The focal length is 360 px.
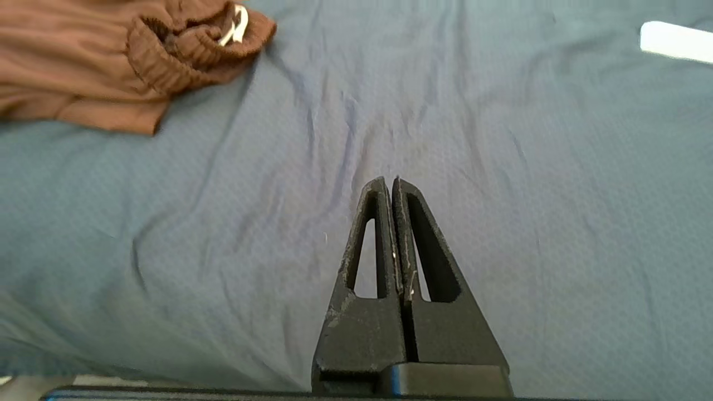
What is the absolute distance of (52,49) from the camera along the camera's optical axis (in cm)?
32.5

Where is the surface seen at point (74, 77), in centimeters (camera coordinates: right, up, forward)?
(-25.4, 11.1, 32.0)

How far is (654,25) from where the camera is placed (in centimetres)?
38.9

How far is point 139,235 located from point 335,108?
192 mm

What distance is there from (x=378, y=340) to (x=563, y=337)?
0.235 m

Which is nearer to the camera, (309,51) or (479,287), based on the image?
(479,287)

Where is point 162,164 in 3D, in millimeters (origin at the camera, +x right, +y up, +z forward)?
(-160, 30, 294)

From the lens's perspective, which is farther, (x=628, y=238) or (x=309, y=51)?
(x=309, y=51)

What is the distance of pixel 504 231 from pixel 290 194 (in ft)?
0.515

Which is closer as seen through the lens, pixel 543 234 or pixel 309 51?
pixel 543 234

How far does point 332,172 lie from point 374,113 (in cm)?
7.3

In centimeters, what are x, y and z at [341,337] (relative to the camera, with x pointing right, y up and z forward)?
(-0.3, -2.8, 7.3)

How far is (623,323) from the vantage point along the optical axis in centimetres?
24.9

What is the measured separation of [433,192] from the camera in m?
0.267

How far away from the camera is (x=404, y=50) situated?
370mm

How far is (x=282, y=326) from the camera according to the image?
0.278 m

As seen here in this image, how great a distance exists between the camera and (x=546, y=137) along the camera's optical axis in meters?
0.294

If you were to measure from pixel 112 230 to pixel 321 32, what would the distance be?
0.931 ft

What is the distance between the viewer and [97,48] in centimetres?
33.7

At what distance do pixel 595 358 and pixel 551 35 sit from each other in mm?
315

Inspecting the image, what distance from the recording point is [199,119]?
0.320 m
